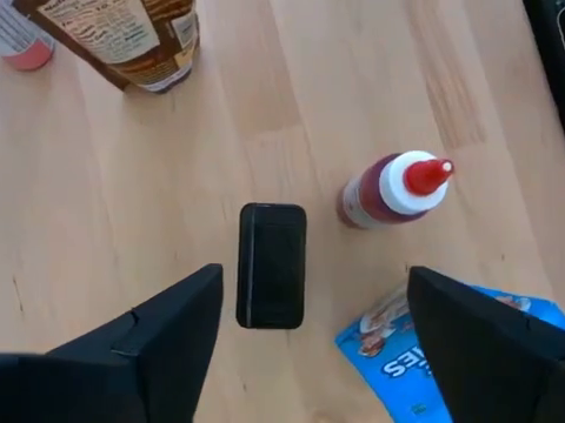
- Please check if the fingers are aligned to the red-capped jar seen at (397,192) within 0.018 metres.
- No.
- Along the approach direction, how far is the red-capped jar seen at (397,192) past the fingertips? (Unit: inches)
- 2.5 inches.
